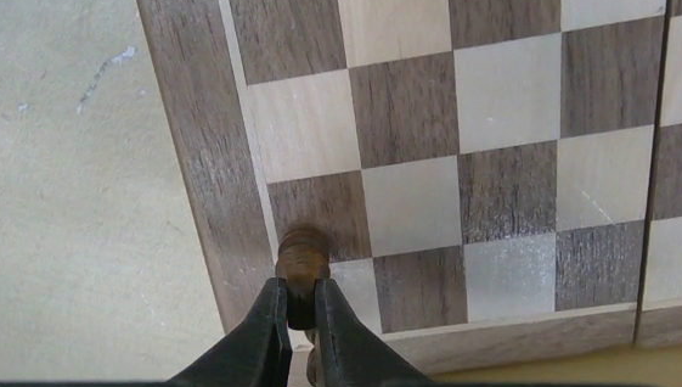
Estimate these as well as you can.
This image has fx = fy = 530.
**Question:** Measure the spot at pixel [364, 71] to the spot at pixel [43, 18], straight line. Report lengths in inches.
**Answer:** 4 in

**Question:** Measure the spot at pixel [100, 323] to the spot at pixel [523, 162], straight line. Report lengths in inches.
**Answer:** 7 in

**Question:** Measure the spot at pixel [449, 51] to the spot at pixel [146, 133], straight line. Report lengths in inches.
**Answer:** 4 in

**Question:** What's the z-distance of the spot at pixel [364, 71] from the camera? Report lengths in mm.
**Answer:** 156 mm

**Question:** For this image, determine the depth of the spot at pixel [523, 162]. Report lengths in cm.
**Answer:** 17 cm

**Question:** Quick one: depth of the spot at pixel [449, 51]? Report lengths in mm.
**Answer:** 155 mm

